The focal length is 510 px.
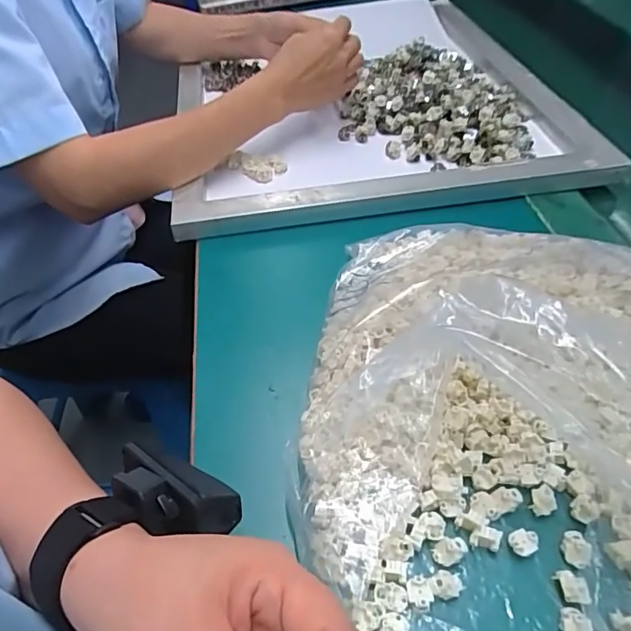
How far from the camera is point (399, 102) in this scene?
0.60 metres

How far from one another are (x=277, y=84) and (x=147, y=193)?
6.87 inches

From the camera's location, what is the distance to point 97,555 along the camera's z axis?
193 millimetres

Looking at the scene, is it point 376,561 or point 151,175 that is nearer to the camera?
point 376,561

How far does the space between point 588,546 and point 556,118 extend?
46.3 centimetres

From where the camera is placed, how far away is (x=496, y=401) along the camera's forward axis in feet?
1.05

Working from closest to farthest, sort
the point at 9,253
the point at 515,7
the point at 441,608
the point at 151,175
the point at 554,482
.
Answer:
1. the point at 441,608
2. the point at 554,482
3. the point at 151,175
4. the point at 9,253
5. the point at 515,7

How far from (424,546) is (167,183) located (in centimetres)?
38.8

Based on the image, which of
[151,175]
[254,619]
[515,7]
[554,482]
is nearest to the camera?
[254,619]

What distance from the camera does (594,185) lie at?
0.52 metres

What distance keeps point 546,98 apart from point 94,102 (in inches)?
20.19

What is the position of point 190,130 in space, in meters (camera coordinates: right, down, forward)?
(-0.118, -0.170, 0.482)

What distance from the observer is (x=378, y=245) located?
42.7cm

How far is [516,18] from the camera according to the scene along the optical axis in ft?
3.04

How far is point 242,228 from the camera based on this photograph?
478 millimetres

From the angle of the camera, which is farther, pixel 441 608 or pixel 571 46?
pixel 571 46

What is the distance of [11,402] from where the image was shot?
12.15 inches

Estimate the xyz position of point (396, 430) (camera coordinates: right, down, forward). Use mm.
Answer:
(45, 66, 295)

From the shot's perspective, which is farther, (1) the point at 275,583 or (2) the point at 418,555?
(2) the point at 418,555

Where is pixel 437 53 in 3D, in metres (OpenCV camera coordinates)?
(0.146, -0.320, 0.679)

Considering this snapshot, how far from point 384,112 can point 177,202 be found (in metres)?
0.26

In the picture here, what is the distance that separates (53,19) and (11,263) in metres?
0.27

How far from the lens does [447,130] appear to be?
57.0cm
